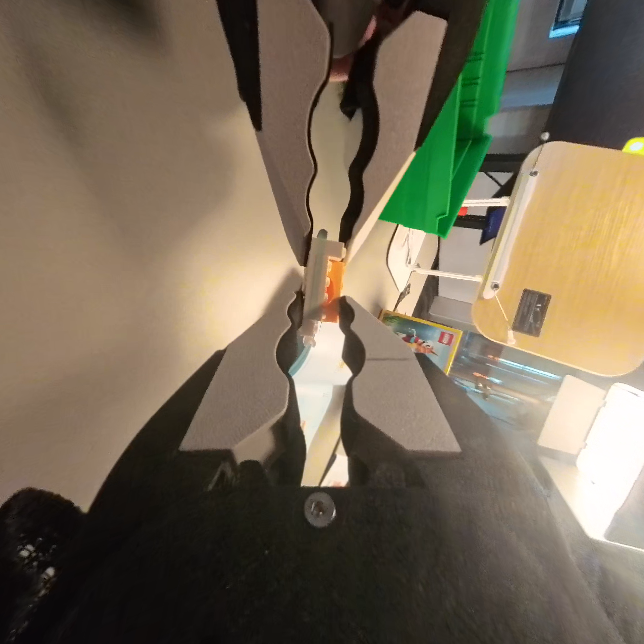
Query: Give me the depth of the point at (68,76). In centimeters, please.
Result: 10.8 centimeters
Query: Work out which of the point at (183,34) and the point at (89,67) is closer to the camera.
Result: The point at (89,67)
Query: Guess how far the point at (467,412) is from the lens. In centimeters, please.
Result: 7.3 centimeters
Query: Estimate depth: the point at (128,190). In centimeters, please.
Result: 13.4 centimeters
